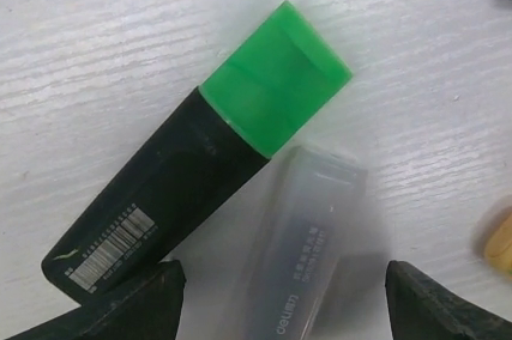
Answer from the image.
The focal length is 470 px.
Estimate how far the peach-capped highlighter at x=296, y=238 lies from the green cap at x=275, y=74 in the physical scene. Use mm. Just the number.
48
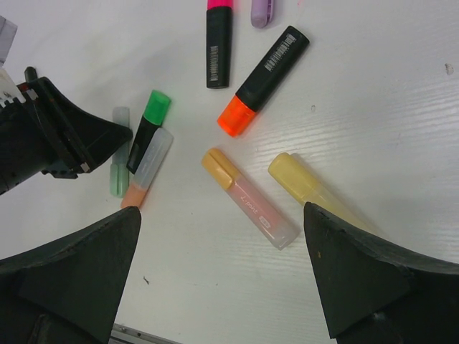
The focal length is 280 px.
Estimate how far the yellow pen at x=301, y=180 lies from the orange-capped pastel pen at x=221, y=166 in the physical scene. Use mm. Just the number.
80
